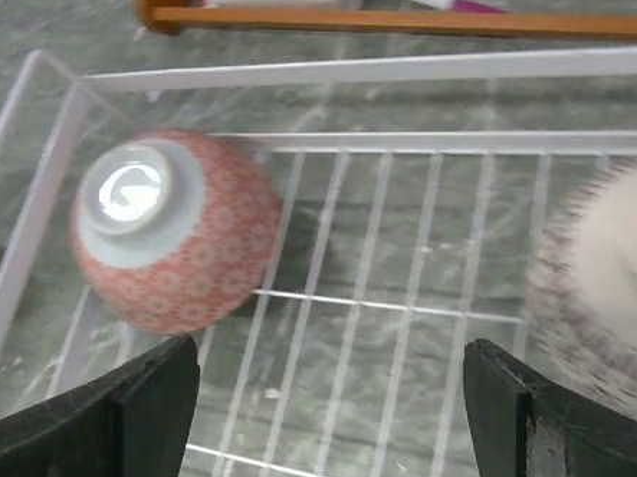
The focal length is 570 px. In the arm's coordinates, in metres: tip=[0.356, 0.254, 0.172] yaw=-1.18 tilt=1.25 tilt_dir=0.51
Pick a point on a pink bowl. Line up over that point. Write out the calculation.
Pink bowl: at (176, 213)
Going straight down, the gripper lands at: (453, 412)
Offset right in the image ≈ -0.107 m
Offset up in the image ≈ 0.084 m
Image right, in the arm's axes = (cos(yaw), sin(yaw)) = (cos(-1.18), sin(-1.18)) = (0.381, -0.925)
Image up, in the arm's axes = (-sin(yaw), cos(yaw)) = (0.925, 0.381)
Move = offset right × image right + offset up × image up = -0.107 × (0.381, -0.925) + 0.084 × (0.925, 0.381) = (0.037, 0.131) m
New position = tip + move = (0.356, 0.254) + (0.037, 0.131) = (0.393, 0.385) m
Distance to move = √(0.037² + 0.131²) = 0.136 m
Lined up to begin with (within 0.02 m)? 0.136 ≥ 0.02, so no
